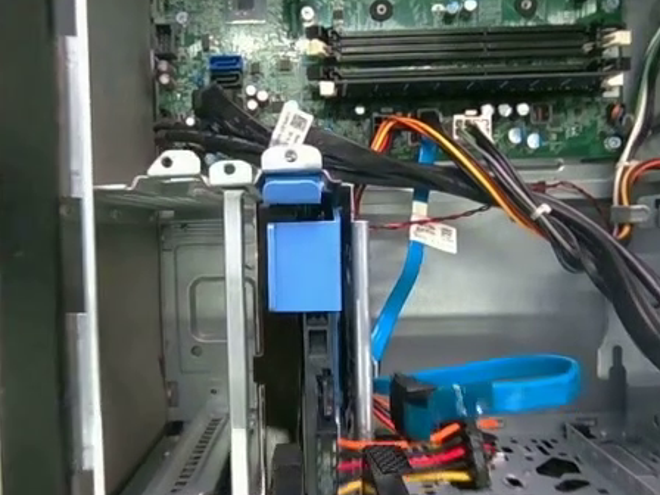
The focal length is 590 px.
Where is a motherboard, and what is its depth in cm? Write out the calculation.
Pixel: (357, 3)
Edges: (155, 22), (620, 22)
Size in the image = 620 - 155 = 465 px
Real size ~ 24.3 cm
Distance from the camera = focal length * real size / size in the image = 590 * 24.3 / 465 = 30.8 cm
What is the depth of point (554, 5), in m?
0.30
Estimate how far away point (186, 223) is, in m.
0.33
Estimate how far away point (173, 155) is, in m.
0.17
